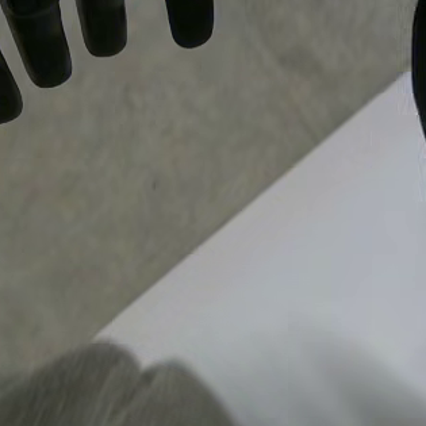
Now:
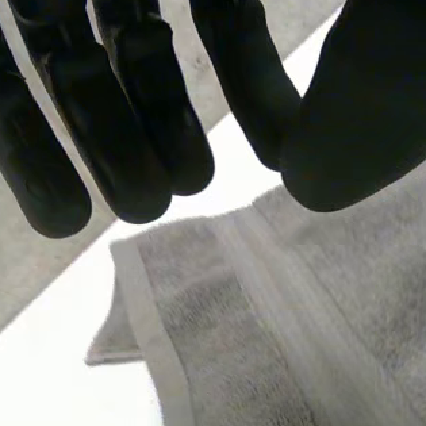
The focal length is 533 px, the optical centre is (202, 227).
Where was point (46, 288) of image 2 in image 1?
[255, 199]
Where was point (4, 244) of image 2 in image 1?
[224, 159]
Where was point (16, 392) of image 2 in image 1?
[233, 280]
